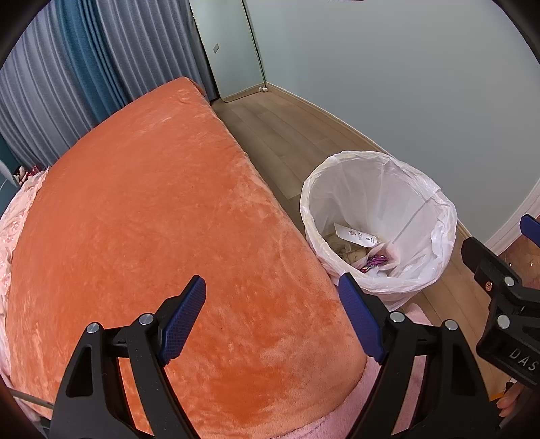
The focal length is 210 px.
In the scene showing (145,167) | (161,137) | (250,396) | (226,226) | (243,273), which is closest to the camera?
(250,396)

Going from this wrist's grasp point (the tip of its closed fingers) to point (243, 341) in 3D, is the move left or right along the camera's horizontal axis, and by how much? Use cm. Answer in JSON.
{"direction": "left", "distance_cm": 3.3}

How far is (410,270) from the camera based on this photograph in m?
0.265

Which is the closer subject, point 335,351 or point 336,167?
point 335,351

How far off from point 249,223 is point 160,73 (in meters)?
1.905

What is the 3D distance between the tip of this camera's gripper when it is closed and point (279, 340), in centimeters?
13.5

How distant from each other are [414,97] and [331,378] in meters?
1.010

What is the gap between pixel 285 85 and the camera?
60.97 inches

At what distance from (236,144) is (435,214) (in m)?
0.458

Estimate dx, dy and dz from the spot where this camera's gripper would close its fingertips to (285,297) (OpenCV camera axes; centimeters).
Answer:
(1.9, 6.1, 11.4)

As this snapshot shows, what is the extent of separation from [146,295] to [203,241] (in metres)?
0.131

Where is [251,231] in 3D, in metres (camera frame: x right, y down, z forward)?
(-0.029, 0.017, 0.309)

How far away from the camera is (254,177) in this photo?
391mm

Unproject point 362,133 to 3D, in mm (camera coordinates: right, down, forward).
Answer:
(547, -513, 1078)

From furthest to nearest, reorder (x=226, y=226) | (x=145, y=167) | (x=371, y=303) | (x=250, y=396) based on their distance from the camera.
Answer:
(x=145, y=167)
(x=226, y=226)
(x=250, y=396)
(x=371, y=303)

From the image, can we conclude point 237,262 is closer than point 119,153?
Yes

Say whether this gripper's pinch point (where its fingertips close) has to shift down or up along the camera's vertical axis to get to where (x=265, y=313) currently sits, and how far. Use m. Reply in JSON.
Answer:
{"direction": "down", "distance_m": 0.079}

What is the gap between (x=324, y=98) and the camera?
120.7 centimetres

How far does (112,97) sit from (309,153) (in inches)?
70.56

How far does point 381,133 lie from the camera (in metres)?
0.937

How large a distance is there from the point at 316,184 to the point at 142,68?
1.967m

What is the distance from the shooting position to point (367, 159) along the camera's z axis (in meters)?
0.334

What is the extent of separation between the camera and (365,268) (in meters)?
0.408

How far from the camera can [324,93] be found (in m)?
1.179

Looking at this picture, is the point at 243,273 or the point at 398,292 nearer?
the point at 398,292

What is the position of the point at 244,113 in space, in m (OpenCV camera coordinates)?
(-0.221, -0.878, 1.555)

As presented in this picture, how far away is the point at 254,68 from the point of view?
5.544 feet
